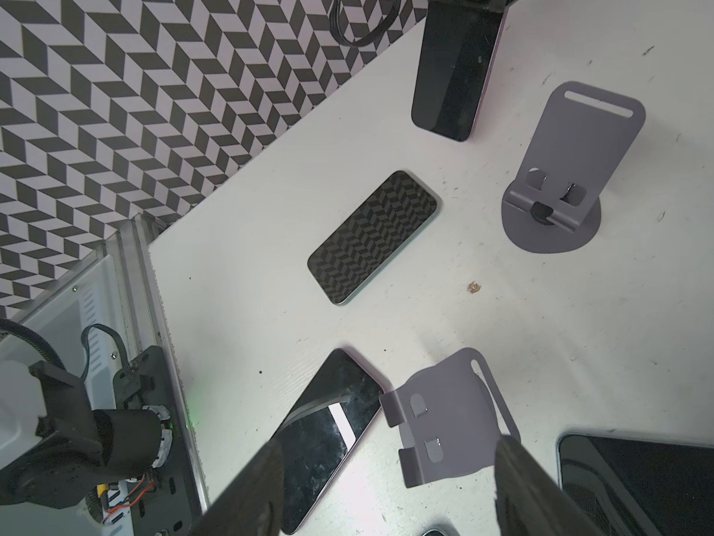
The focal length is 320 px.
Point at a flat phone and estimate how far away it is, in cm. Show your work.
Location: (322, 438)
Endpoints: (283, 421), (343, 462)
Apparent span = √((343 - 283)² + (462 - 421)²) = 73 px
Physical span ≈ 7.0 cm
Distance from the camera = focal length · physical span / apparent span = 320 · 7.0 / 73 = 30.7 cm
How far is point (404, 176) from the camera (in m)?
0.360
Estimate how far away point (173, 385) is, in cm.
38.0
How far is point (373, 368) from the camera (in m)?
0.305
